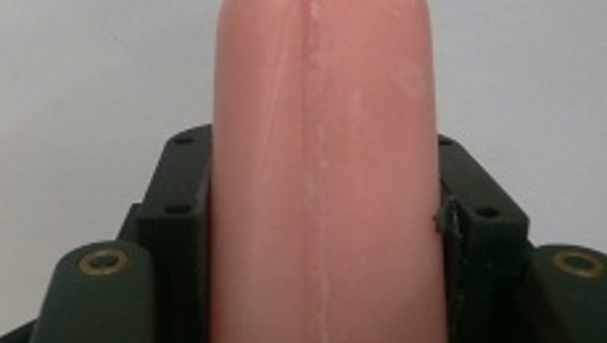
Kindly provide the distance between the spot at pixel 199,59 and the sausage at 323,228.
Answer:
0.136 m.
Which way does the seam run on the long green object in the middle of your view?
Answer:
The long object in the middle is pink, not green, and its seam runs lengthwise, up and down the view.
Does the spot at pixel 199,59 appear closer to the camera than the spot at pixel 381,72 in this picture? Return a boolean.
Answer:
False
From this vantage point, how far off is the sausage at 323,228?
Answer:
0.078 m.
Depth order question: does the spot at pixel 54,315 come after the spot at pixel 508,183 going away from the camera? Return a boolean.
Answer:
False
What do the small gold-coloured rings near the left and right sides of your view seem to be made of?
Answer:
They seem to be made of metal, perhaps brass.
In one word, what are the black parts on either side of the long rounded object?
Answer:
Gripper
